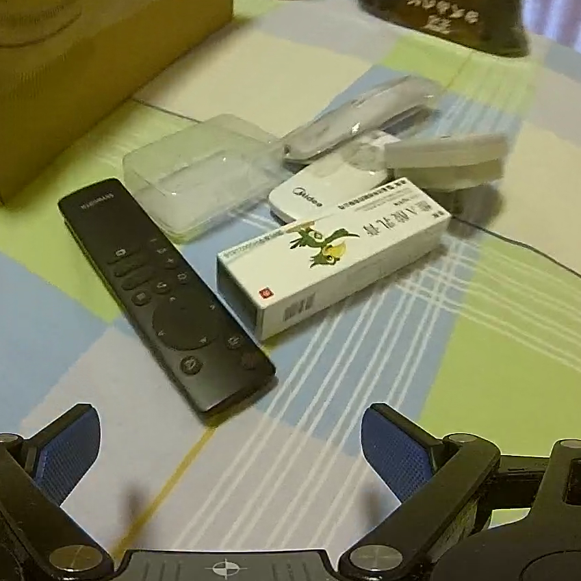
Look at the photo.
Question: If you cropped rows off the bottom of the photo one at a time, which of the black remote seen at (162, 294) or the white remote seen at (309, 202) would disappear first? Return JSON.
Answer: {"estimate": "the black remote"}

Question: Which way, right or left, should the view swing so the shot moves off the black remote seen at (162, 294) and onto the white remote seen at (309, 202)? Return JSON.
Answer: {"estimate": "right"}

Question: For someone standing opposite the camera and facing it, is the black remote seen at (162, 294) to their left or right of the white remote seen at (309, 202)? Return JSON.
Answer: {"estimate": "right"}

